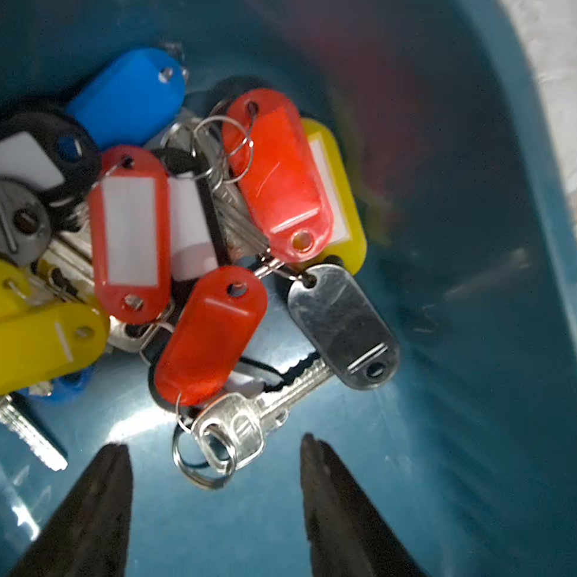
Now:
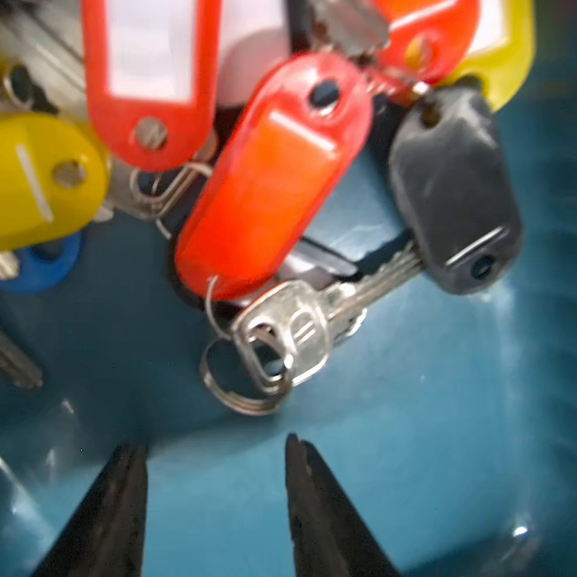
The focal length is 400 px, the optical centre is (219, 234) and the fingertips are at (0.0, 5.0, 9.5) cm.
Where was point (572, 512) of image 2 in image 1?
[481, 566]
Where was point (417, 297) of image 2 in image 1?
[332, 393]
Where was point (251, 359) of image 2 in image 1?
[206, 448]
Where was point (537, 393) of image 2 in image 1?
[433, 463]
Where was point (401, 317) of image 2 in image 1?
[322, 408]
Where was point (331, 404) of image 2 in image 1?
[276, 476]
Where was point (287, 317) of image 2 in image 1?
[229, 418]
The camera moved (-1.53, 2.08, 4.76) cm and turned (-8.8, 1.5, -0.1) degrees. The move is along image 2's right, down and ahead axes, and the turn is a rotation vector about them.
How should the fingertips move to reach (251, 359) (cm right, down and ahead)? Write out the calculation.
In image 1: (206, 448)
Lens distortion: small
Without the rotation = (206, 448) rotated by (8.8, -1.5, 0.1) degrees = (196, 375)
Parallax in x = 196 - 251 = -55 px
Pixels from centre = 196 - 219 = -23 px
Depth = (focal length × move right - pixels from centre × move ahead) / parallax = (400 × (-1.53) - (-23) × 4.76) / (-55) = (-612 - (-109.48)) / (-55) = -502.52 / (-55) = 9.1 cm
Right of the camera ≈ 0.7 cm
Down from the camera ≈ 2.7 cm
From the fingertips = (right, down, depth) - fingertips = (0.7, 2.7, 9.1) - (0.0, 5.0, 9.5) = (0.7, -2.3, -0.4) cm
Between the fingers? no
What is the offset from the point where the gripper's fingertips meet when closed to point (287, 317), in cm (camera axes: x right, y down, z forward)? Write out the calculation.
In image 1: (229, 418)
Lens distortion: small
Without the rotation = (229, 418) rotated by (8.8, -1.5, 0.1) degrees = (218, 348)
Parallax in x = 218 - 287 = -69 px
Pixels from centre = 218 - 219 = -1 px
Depth = (focal length × move right - pixels from centre × move ahead) / parallax = (400 × (-1.53) - (-1) × 4.76) / (-69) = (-612 - (-4.76)) / (-69) = -607.24 / (-69) = 8.8 cm
Right of the camera = (x - centre x) × depth / focal length = (287 - 219) × 8.8 / 400 = 1.5 cm
Down from the camera = (y - centre y) × depth / focal length = (317 - 234) × 8.8 / 400 = 1.8 cm
From the fingertips = (right, down, depth) - fingertips = (1.5, 1.8, 8.8) - (0.0, 5.0, 9.5) = (1.5, -3.2, -0.7) cm
Between the fingers? no
